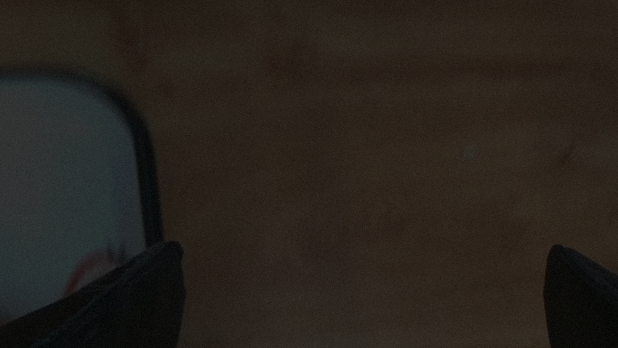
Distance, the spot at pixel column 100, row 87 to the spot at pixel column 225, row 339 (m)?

0.143

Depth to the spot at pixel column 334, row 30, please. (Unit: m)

0.415

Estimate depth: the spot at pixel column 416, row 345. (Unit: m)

0.397

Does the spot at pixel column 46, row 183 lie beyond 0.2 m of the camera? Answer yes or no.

Yes.

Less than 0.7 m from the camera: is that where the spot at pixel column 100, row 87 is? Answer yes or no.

Yes.

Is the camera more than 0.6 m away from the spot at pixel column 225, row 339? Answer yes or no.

No.

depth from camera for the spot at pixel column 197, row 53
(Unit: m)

0.386

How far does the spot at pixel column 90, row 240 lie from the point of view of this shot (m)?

0.347

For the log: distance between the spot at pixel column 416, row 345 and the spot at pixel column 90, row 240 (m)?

0.188

